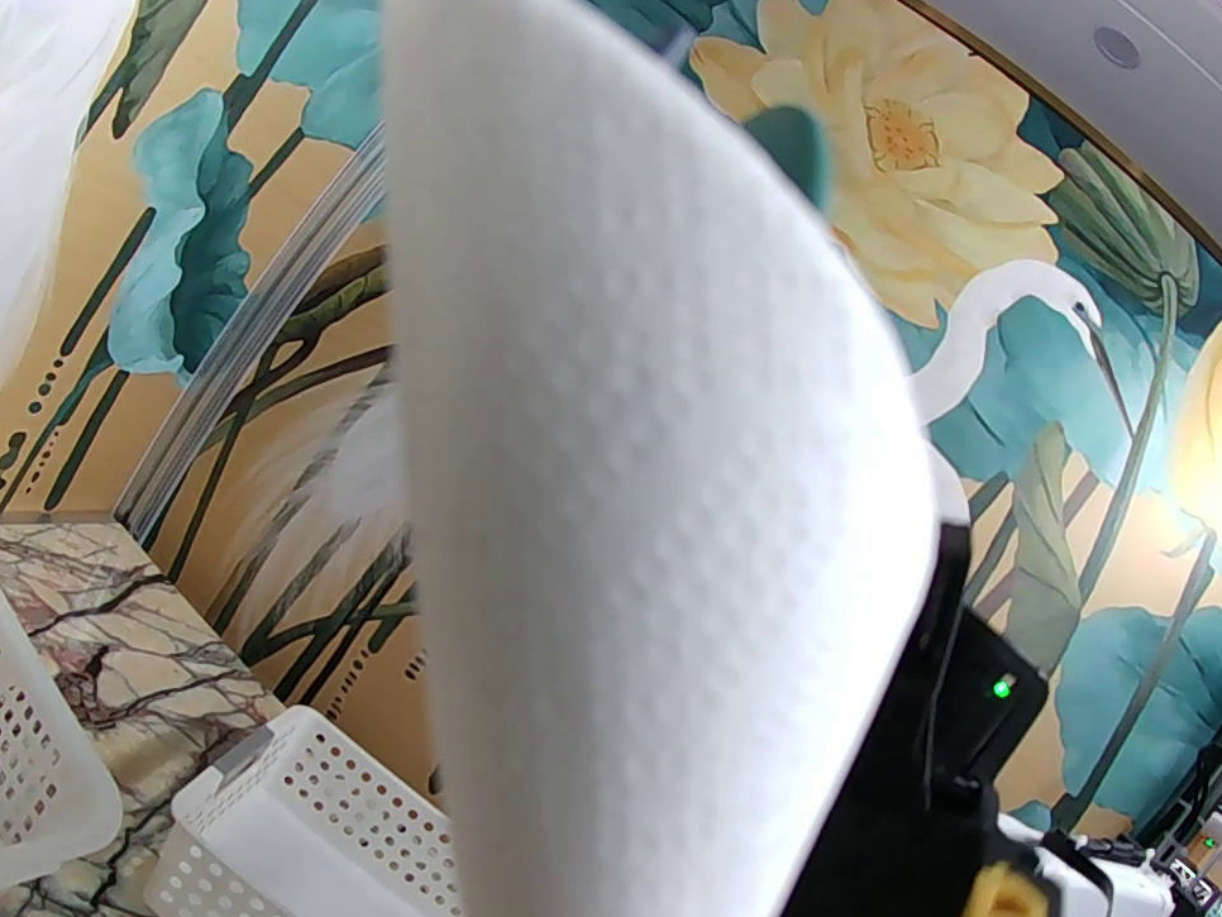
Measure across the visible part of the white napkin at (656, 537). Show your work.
True span ≈ 3.3 cm
Endpoints: (419, 562), (932, 509)
Span in pixels = √((932 − 419)² + (562 − 509)²) = 516 px
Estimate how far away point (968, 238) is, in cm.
66.9
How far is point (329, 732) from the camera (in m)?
0.603
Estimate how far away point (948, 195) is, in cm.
67.1
